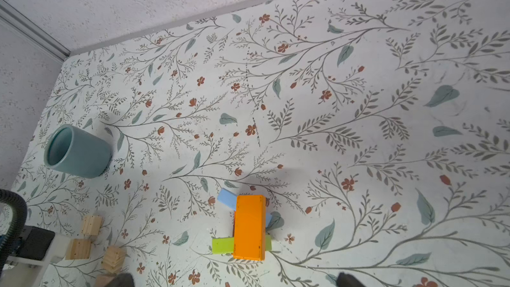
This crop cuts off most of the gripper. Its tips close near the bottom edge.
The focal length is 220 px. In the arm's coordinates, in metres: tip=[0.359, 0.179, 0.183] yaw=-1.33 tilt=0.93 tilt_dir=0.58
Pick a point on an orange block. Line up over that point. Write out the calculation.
Orange block: pixel (248, 226)
Where the gripper would land: (297, 268)
Error right in the image: about -0.033 m
Error up in the image: about 0.038 m
Image right, in the arm's axes = (cos(yaw), sin(yaw)) = (cos(-1.33), sin(-1.33)) = (0.238, -0.971)
Image up, in the arm's axes = (-sin(yaw), cos(yaw)) = (0.971, 0.238)
Move = error right * image right + error up * image up = -0.033 * (0.238, -0.971) + 0.038 * (0.971, 0.238) = (0.029, 0.041) m
New position = tip + move = (0.359, 0.179) + (0.029, 0.041) = (0.388, 0.220) m
Length of the move = sqrt(0.029^2 + 0.041^2) = 0.050 m
Already lined up (within 0.02 m)? 0.050 >= 0.02, so no
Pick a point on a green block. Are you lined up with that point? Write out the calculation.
Green block: pixel (223, 245)
Where the gripper would land: (297, 268)
Error right in the image: about -0.068 m
Error up in the image: about 0.023 m
Image right, in the arm's axes = (cos(yaw), sin(yaw)) = (cos(-1.33), sin(-1.33)) = (0.238, -0.971)
Image up, in the arm's axes = (-sin(yaw), cos(yaw)) = (0.971, 0.238)
Move = error right * image right + error up * image up = -0.068 * (0.238, -0.971) + 0.023 * (0.971, 0.238) = (0.006, 0.072) m
New position = tip + move = (0.359, 0.179) + (0.006, 0.072) = (0.365, 0.251) m
Length of the move = sqrt(0.006^2 + 0.072^2) = 0.072 m
Lined up (within 0.02 m)? 0.072 >= 0.02, so no
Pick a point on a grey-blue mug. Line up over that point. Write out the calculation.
Grey-blue mug: pixel (78, 152)
Where the gripper would land: (297, 268)
Error right in the image: about -0.326 m
Error up in the image: about 0.166 m
Image right, in the arm's axes = (cos(yaw), sin(yaw)) = (cos(-1.33), sin(-1.33)) = (0.238, -0.971)
Image up, in the arm's axes = (-sin(yaw), cos(yaw)) = (0.971, 0.238)
Move = error right * image right + error up * image up = -0.326 * (0.238, -0.971) + 0.166 * (0.971, 0.238) = (0.084, 0.356) m
New position = tip + move = (0.359, 0.179) + (0.084, 0.356) = (0.443, 0.535) m
Length of the move = sqrt(0.084^2 + 0.356^2) = 0.366 m
Already lined up (within 0.02 m)? 0.366 >= 0.02, so no
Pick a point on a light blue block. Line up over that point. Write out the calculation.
Light blue block: pixel (227, 198)
Where the gripper would land: (297, 268)
Error right in the image: about -0.063 m
Error up in the image: about 0.070 m
Image right, in the arm's axes = (cos(yaw), sin(yaw)) = (cos(-1.33), sin(-1.33)) = (0.238, -0.971)
Image up, in the arm's axes = (-sin(yaw), cos(yaw)) = (0.971, 0.238)
Move = error right * image right + error up * image up = -0.063 * (0.238, -0.971) + 0.070 * (0.971, 0.238) = (0.053, 0.078) m
New position = tip + move = (0.359, 0.179) + (0.053, 0.078) = (0.412, 0.257) m
Length of the move = sqrt(0.053^2 + 0.078^2) = 0.094 m
Already lined up (within 0.02 m)? 0.094 >= 0.02, so no
